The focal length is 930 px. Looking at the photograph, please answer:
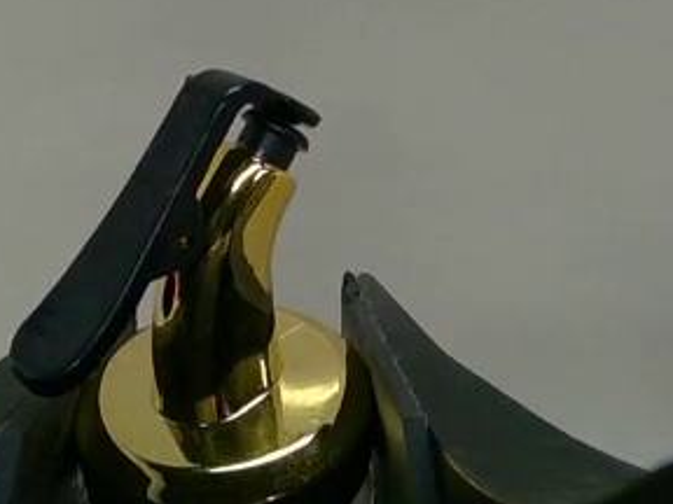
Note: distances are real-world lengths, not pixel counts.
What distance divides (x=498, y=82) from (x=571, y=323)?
0.145 metres

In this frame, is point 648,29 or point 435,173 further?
point 435,173

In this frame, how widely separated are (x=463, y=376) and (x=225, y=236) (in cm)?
3.0

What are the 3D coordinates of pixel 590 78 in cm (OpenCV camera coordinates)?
(11.2, -7.8, 41.4)

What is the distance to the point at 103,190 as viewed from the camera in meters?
0.443

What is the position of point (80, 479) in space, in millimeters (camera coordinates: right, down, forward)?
(-29, 26, 105)

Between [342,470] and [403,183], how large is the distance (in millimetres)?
347

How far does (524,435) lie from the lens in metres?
0.086

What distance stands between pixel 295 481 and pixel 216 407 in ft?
0.039

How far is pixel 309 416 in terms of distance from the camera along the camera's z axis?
0.342 feet

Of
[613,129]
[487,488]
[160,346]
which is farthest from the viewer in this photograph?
[613,129]

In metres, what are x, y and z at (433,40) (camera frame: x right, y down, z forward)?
(0.042, -0.093, 0.403)

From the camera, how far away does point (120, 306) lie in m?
0.098

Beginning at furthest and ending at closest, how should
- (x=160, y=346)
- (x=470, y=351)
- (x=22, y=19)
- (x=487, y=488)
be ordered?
(x=470, y=351) → (x=22, y=19) → (x=160, y=346) → (x=487, y=488)

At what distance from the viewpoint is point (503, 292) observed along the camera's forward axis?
0.482 metres

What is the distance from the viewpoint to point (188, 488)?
0.317 ft

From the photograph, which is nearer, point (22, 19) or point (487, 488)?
point (487, 488)

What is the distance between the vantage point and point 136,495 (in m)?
0.097

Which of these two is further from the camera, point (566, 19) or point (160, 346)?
point (566, 19)

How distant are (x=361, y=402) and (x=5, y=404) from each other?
4.0 cm

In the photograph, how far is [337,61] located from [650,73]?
13.9cm

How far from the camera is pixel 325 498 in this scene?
10.1 cm

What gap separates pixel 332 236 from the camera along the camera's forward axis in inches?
18.13
